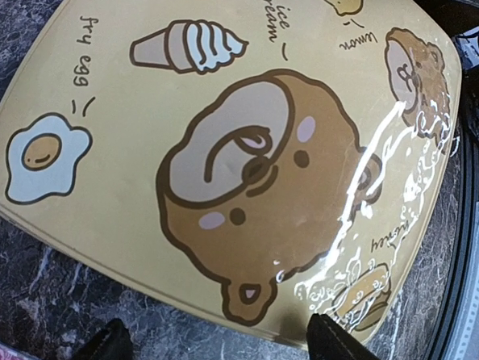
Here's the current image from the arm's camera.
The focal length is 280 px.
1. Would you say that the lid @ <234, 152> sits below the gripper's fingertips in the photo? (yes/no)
no
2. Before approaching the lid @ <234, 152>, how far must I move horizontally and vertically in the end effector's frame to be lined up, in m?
right 0.005 m; up 0.057 m
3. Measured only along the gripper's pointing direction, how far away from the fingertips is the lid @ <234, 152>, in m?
0.035 m
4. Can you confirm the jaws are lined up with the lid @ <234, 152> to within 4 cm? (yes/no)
no
